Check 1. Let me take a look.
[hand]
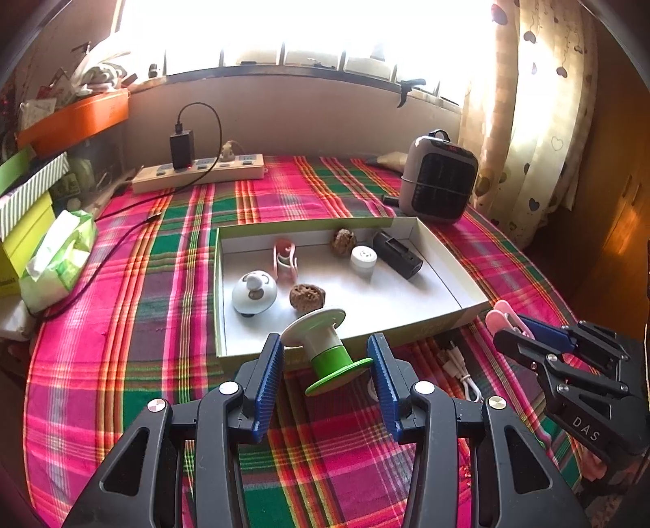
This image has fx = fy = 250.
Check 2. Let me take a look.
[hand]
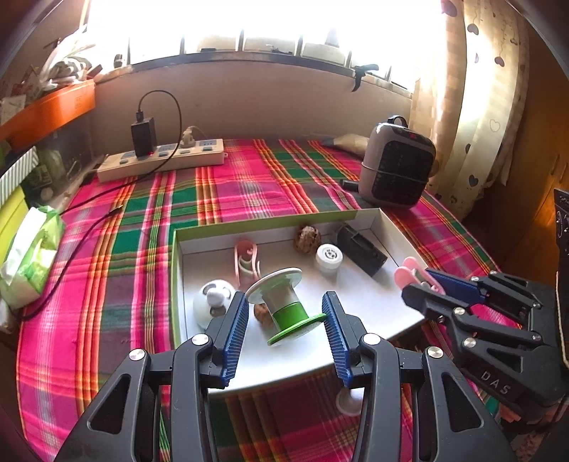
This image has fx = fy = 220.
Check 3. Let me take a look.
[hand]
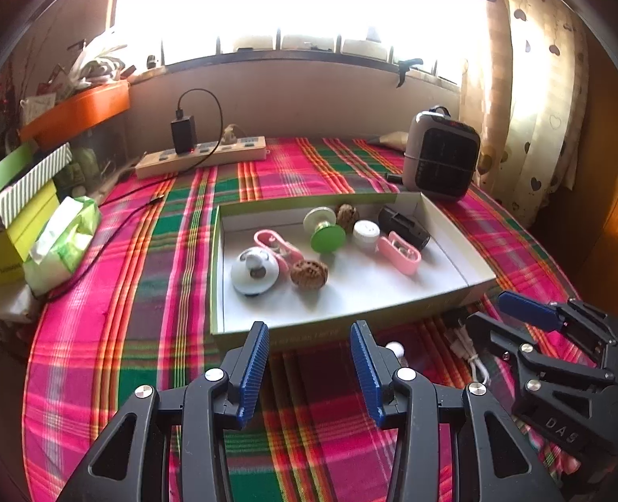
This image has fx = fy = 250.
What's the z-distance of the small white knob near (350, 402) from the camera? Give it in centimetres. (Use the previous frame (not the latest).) 11.8
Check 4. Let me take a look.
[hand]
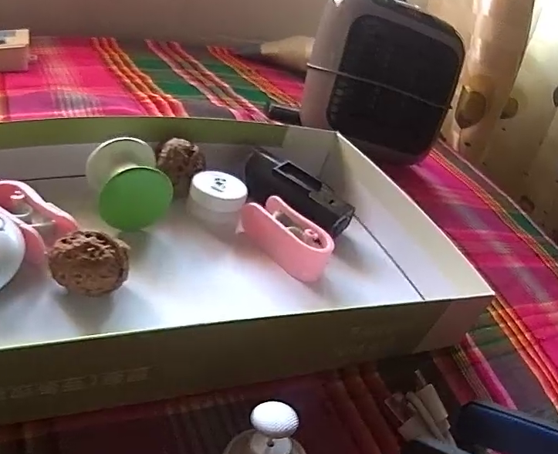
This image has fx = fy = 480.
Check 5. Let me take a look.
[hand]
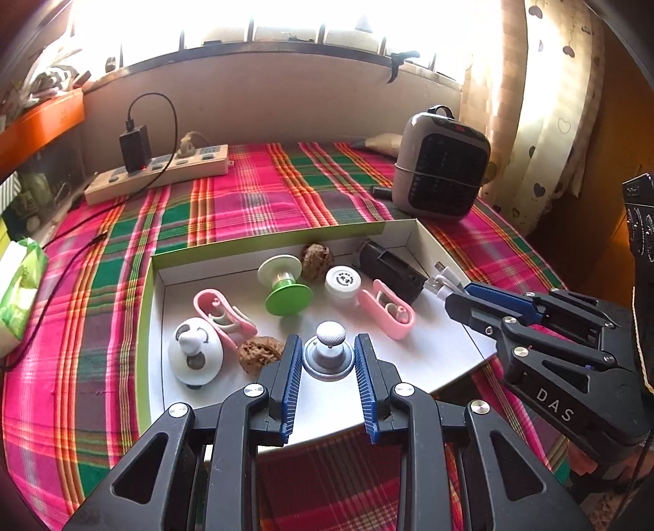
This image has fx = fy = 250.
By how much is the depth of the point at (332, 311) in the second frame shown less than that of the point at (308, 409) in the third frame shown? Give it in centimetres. 3.4
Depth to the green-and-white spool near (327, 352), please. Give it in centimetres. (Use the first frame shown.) 10.4
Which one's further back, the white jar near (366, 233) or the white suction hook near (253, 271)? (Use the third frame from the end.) white jar
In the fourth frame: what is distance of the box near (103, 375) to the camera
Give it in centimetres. 12.0
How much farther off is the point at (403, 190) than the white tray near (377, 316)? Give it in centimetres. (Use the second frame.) 11.3
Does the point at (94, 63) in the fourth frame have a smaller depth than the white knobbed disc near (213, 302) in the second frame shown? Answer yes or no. No.
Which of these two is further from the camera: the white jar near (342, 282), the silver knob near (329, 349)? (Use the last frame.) white jar
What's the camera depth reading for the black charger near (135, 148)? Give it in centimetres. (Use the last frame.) 25.6
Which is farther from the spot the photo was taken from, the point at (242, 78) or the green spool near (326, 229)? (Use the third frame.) point at (242, 78)
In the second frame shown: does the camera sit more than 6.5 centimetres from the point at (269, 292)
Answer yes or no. Yes.
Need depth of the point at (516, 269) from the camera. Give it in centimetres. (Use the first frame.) 32.8
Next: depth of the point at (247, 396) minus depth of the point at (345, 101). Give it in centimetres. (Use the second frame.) -35.3
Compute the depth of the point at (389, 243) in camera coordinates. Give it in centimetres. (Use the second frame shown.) 24.9
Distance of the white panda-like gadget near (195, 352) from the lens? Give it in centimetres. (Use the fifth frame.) 12.9
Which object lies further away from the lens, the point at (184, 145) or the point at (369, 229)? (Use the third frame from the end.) point at (184, 145)
